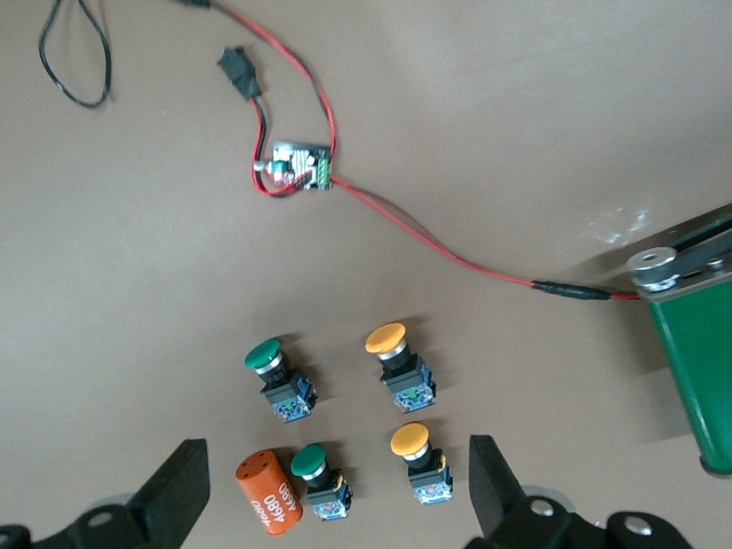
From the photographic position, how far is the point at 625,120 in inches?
12.39

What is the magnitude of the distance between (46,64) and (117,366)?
11.96 inches

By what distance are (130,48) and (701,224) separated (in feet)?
1.55

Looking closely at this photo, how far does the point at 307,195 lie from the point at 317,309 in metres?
0.11

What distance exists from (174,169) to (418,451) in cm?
34.1

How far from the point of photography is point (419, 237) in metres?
0.37

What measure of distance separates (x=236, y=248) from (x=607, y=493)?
1.400 ft

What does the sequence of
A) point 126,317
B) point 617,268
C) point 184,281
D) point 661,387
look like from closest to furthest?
1. point 617,268
2. point 661,387
3. point 184,281
4. point 126,317

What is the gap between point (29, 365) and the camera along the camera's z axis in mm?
515

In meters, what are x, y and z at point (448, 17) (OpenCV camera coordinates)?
(0.056, -0.187, 0.314)

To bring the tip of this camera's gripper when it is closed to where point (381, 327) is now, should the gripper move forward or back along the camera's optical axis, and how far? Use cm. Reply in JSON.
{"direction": "forward", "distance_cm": 24.1}

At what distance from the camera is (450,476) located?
44.4 centimetres

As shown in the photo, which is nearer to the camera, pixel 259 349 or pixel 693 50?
pixel 693 50

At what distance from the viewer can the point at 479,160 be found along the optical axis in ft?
1.13

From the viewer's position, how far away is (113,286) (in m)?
0.45

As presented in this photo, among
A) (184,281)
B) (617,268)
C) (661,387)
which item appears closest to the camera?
(617,268)

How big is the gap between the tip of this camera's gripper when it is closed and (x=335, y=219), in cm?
24.7

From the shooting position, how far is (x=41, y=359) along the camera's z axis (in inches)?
20.00

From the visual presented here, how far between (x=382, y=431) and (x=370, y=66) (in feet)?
1.11

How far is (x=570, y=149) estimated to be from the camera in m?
0.33

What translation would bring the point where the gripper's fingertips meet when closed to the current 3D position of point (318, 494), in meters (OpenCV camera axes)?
(-0.043, 0.162, 0.296)

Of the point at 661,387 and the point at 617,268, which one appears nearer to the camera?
the point at 617,268

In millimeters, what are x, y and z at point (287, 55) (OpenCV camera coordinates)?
(-64, -174, 342)

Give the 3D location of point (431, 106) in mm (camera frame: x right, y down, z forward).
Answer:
(47, -131, 336)

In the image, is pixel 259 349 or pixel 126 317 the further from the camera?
pixel 126 317

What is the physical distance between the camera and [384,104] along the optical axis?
13.48 inches

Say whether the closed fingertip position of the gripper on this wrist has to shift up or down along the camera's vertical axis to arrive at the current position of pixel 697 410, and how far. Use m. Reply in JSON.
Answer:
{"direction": "down", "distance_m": 0.031}
